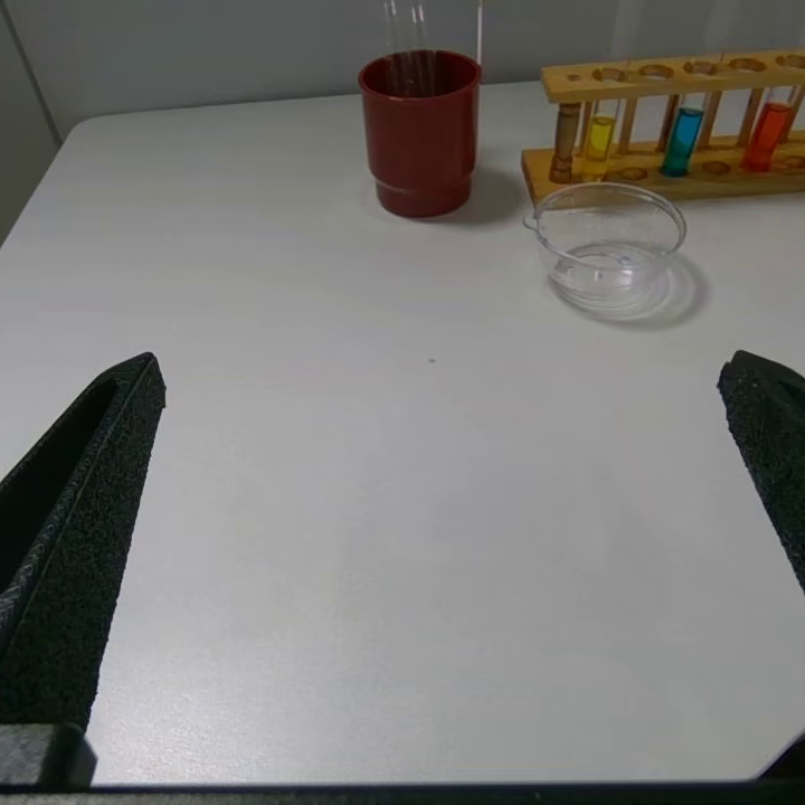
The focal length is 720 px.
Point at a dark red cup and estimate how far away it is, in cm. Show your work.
Pixel: (419, 126)
Endpoints: (367, 141), (477, 128)
Span in pixels = sqrt((477 - 367)**2 + (141 - 128)**2) = 111 px
True span ~ 7.4 cm
Distance from the camera = focal length * true span / span in pixels = 720 * 7.4 / 111 = 48.0 cm
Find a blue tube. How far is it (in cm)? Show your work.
Pixel: (688, 119)
Endpoints: (671, 176), (691, 107)
Span in pixels = sqrt((691 - 671)**2 + (176 - 107)**2) = 72 px
True span ~ 4.7 cm
Distance from the camera = focal length * true span / span in pixels = 720 * 4.7 / 72 = 47.0 cm
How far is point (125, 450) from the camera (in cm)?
10.5
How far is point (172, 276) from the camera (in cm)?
48.4
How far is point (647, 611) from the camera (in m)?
0.298
